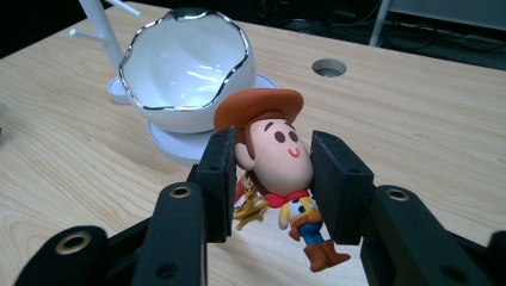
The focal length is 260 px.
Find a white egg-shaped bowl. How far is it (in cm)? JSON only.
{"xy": [189, 64], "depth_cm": 32.3}
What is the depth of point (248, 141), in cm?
10.1
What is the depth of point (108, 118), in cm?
34.0
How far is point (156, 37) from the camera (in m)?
0.29
